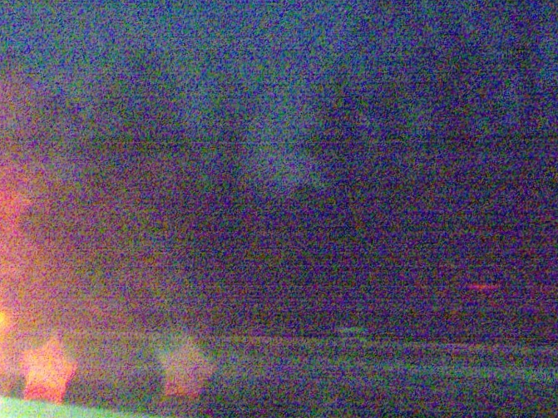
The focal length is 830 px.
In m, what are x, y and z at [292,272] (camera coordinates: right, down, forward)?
(0.75, 3.63, 48.37)

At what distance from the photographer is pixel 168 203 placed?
71392 mm

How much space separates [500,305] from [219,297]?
16370mm

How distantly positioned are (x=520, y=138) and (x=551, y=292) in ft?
95.6

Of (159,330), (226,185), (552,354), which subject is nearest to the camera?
(552,354)

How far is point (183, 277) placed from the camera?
5172 centimetres

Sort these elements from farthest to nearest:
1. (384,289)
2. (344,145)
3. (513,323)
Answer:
(344,145) → (384,289) → (513,323)

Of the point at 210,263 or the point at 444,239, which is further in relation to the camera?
the point at 210,263

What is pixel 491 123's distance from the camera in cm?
6697

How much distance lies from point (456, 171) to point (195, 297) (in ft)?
77.8

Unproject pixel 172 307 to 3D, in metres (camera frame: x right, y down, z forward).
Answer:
(-6.65, 6.02, 50.94)

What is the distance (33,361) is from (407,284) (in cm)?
2208

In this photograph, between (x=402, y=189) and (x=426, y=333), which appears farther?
(x=402, y=189)

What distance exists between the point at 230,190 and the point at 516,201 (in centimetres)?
2232

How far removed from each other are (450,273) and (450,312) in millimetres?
1863

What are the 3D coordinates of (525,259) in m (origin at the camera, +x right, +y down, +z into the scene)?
(11.90, 2.47, 41.42)

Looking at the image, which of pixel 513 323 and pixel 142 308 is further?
pixel 142 308

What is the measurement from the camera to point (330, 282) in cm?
4592

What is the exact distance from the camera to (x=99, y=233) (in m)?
52.6

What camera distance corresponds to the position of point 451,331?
3892 cm

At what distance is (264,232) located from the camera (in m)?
45.2

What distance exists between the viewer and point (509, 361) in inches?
1304

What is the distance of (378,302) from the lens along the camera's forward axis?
43350 millimetres
